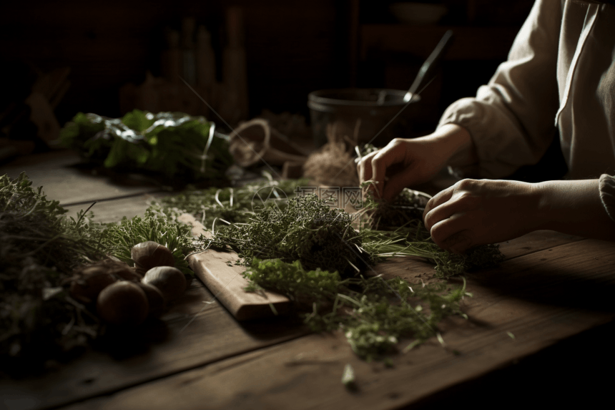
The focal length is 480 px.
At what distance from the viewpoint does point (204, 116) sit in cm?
245

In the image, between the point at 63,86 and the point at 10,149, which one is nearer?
the point at 10,149

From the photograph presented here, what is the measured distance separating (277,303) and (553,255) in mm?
582

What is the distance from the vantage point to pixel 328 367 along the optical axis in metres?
0.60

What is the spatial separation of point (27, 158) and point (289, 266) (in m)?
1.56

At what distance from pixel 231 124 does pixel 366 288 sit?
182 centimetres

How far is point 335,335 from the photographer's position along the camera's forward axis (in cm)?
68

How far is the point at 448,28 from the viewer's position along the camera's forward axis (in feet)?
8.59

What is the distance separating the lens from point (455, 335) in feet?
2.19

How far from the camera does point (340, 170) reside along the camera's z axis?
1482 millimetres

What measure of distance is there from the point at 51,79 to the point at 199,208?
4.30 feet

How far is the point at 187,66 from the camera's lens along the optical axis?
234 centimetres

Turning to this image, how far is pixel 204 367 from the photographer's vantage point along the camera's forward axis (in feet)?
2.00

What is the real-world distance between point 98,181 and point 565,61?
56.6 inches

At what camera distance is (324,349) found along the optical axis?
643mm

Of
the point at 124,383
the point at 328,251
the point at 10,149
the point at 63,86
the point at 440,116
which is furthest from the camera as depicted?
the point at 440,116

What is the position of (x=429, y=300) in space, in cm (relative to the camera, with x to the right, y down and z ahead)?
(19, 15, 74)

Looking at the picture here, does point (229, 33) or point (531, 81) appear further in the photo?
point (229, 33)

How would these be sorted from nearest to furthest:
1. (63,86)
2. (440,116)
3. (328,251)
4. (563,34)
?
(328,251) < (563,34) < (63,86) < (440,116)

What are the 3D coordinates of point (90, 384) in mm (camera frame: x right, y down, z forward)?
(-259, 214, 573)

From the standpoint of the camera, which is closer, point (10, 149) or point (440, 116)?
point (10, 149)

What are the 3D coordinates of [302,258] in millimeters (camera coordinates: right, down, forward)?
(-10, 96, 857)

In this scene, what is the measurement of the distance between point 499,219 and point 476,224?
0.14ft
